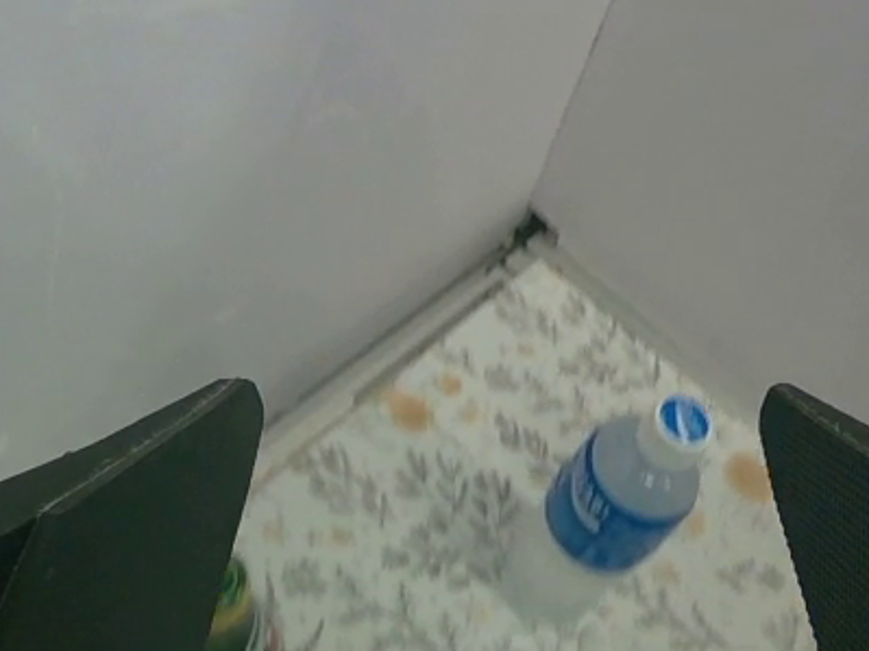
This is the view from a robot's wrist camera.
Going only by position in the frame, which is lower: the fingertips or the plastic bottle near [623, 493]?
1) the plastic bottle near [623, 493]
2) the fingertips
1) the plastic bottle near [623, 493]
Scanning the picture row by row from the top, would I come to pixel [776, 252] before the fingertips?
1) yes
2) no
1) yes
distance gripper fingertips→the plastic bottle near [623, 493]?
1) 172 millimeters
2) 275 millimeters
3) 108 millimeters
2) 275 millimeters
